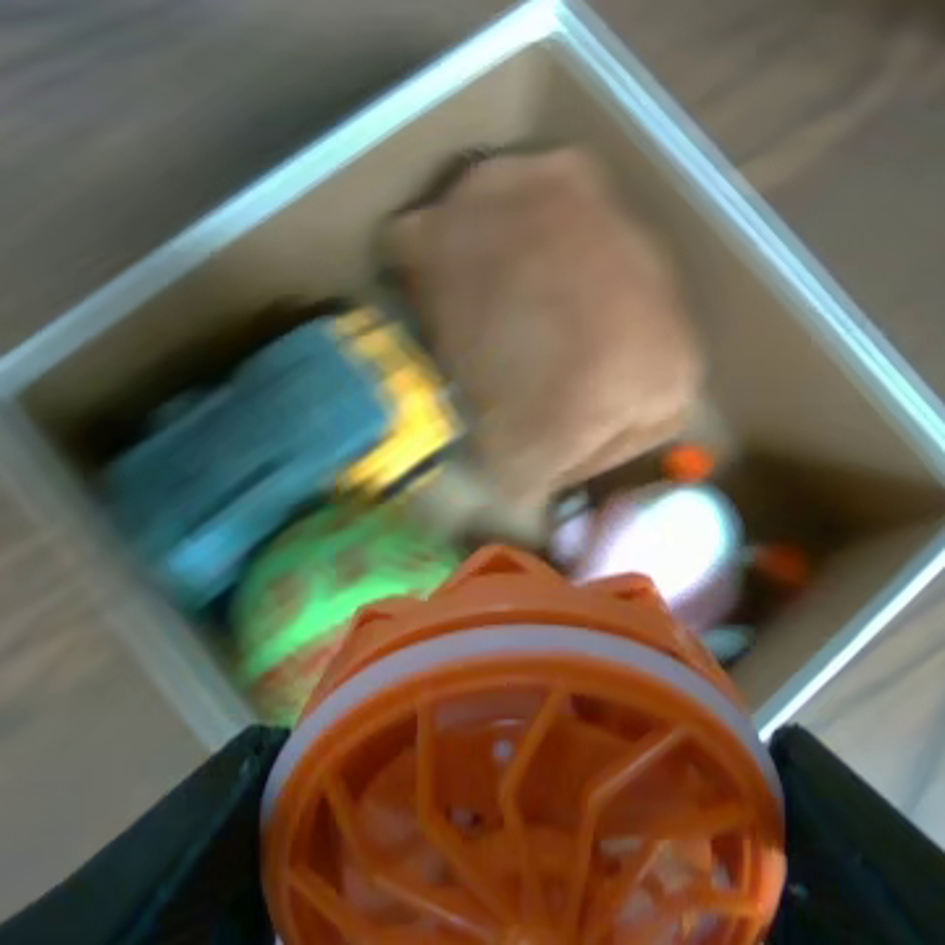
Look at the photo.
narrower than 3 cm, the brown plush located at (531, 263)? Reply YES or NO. NO
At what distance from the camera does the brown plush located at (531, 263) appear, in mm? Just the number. 236
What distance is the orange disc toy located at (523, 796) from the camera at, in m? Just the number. 0.075
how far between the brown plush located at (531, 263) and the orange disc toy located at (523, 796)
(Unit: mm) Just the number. 183
